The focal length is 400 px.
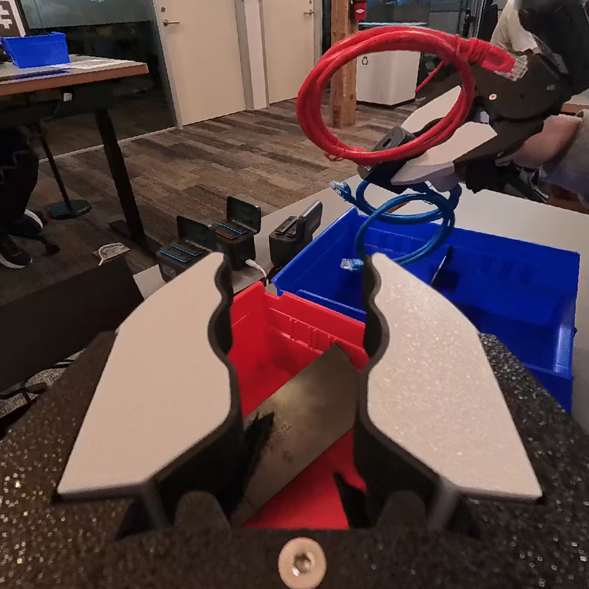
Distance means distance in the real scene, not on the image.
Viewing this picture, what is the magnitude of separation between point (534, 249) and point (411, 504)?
1.633 feet

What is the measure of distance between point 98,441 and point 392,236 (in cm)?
52.3

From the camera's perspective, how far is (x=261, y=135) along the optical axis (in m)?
3.759

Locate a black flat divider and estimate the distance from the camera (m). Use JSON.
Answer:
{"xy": [301, 414], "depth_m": 0.354}

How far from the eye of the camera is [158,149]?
352.9 centimetres

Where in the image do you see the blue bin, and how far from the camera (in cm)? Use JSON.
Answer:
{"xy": [544, 305], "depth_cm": 48.9}

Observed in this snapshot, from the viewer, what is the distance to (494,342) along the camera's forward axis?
9.1 centimetres

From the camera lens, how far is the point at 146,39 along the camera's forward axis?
357.2cm

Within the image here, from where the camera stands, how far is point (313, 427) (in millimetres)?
343

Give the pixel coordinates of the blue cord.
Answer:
(409,216)

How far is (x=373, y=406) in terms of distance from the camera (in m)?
0.075

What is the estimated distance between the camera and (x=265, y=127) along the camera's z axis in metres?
3.997

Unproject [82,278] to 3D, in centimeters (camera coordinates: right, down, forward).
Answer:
(-27.7, -2.1, 52.8)

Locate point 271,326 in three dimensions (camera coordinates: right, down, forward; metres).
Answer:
(-0.025, 0.035, 0.438)

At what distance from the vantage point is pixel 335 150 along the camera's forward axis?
30.7 centimetres
